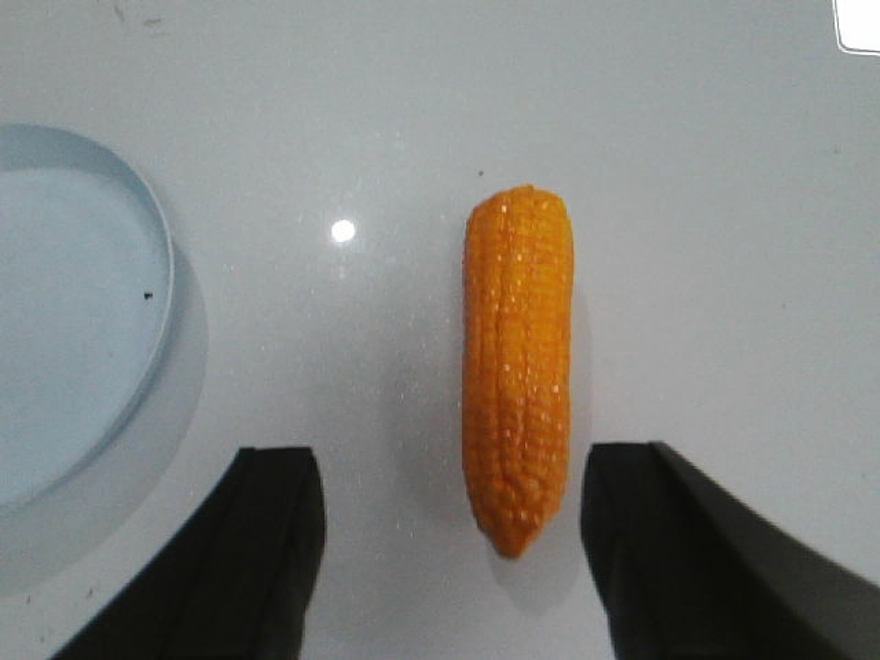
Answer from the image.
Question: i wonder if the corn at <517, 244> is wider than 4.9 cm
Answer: no

